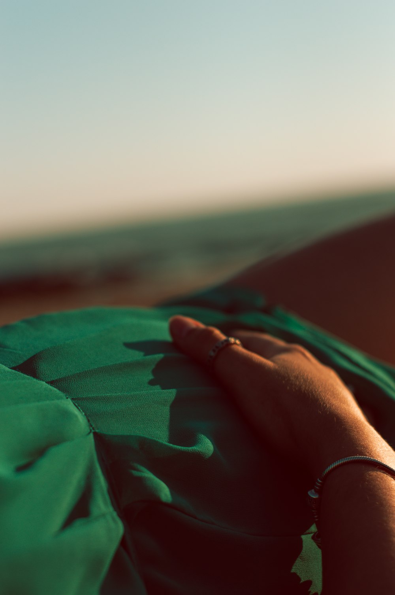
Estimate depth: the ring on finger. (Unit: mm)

Maybe 360 mm.

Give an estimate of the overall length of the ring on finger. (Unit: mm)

Somewhere around 21 mm.

